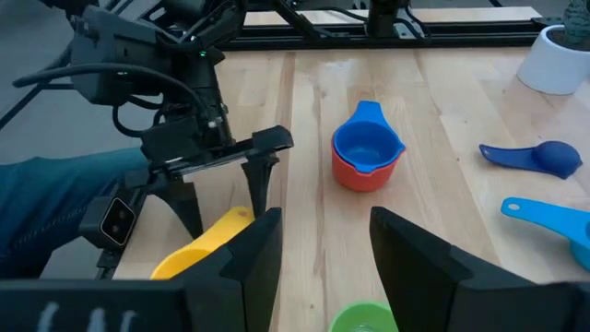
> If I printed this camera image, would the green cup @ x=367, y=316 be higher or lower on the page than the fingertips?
In the camera image, the green cup @ x=367, y=316 appears lower than the fingertips.
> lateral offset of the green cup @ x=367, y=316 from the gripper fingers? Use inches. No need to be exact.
2 inches to the right, roughly.
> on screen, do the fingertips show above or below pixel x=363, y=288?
In the shot, the fingertips are above pixel x=363, y=288.
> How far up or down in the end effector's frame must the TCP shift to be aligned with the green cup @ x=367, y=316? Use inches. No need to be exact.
The up/down offset of the green cup @ x=367, y=316 from the tool axis, in the gripper frame, is 6 inches down.
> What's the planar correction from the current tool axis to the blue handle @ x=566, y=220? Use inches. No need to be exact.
You'd move 11 inches to the right and 4 inches down.
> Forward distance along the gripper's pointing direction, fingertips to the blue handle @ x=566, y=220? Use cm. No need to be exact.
Around 17 centimeters forward.
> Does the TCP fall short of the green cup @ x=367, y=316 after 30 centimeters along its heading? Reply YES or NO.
NO
